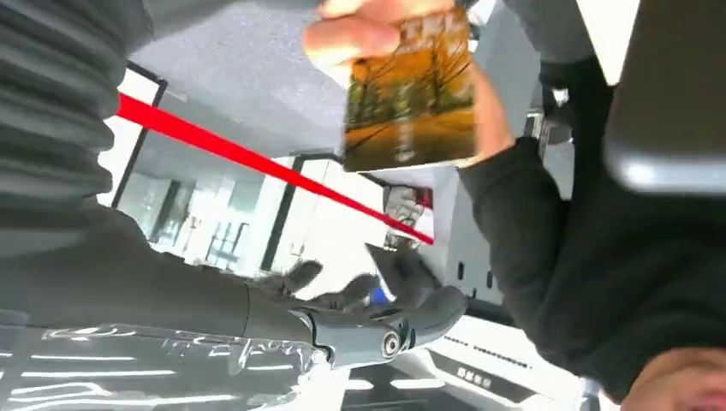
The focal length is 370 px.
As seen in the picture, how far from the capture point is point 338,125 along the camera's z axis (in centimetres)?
263.8

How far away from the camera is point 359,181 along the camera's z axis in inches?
135.23
